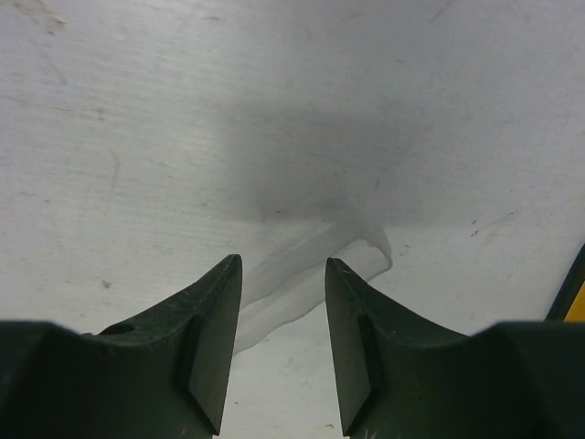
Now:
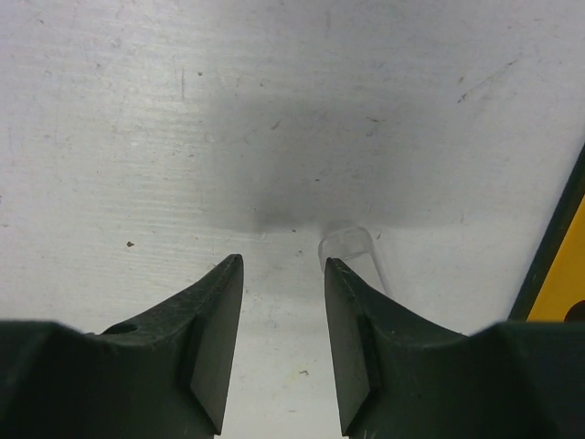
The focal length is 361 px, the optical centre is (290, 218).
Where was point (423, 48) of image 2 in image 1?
[447, 202]
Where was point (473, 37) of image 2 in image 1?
[484, 196]
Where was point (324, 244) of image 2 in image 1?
hidden
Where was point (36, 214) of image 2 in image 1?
[133, 297]
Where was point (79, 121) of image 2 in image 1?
[183, 237]
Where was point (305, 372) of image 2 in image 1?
[330, 425]
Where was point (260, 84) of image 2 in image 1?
[322, 220]
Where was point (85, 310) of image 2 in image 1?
hidden
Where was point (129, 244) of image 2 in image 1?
hidden
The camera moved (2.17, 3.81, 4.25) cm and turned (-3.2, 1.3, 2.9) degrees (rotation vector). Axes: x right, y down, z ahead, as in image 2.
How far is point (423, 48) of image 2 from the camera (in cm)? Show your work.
In image 1: (447, 202)
Lens distortion: small
Without the rotation = (447, 202) rotated by (3.2, -1.3, -2.9) degrees = (437, 174)
Parallax in y = 174 - 48 = 126 px
Pixels from centre = 174 - 218 = -44 px
Depth = (focal length · move down - pixels from centre · move ahead) / parallax = (361 · 3.81 - (-44) · 4.25) / 126 = (1375.41 - (-187)) / 126 = 1562.41 / 126 = 12.4 cm
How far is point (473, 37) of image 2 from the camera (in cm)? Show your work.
In image 1: (484, 196)
Lens distortion: small
Without the rotation = (484, 196) rotated by (3.2, -1.3, -2.9) degrees = (473, 167)
Parallax in y = 167 - 37 = 130 px
Pixels from centre = 167 - 218 = -51 px
Depth = (focal length · move down - pixels from centre · move ahead) / parallax = (361 · 3.81 - (-51) · 4.25) / 130 = (1375.41 - (-216.75)) / 130 = 1592.16 / 130 = 12.2 cm
